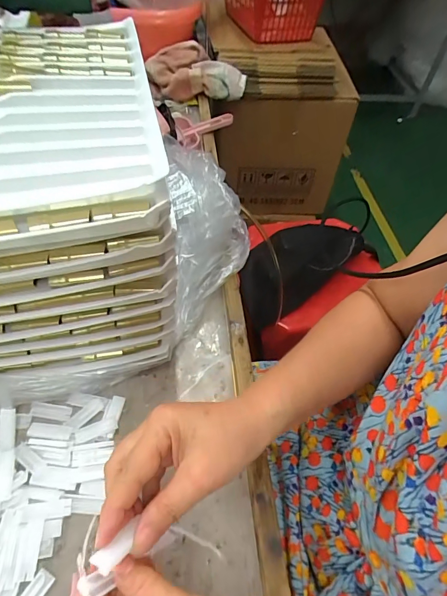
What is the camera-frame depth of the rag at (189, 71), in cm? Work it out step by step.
Edge pixels: (147, 78), (246, 75)
Actual size parallel to the image plane ≈ 19.1 cm
Apparent size = √((246 − 147)² + (78 − 75)²) = 99 px
Focal length ≈ 370 px
Distance from the camera = focal length × actual size ÷ apparent size = 370 × 19.1 ÷ 99 = 71.4 cm
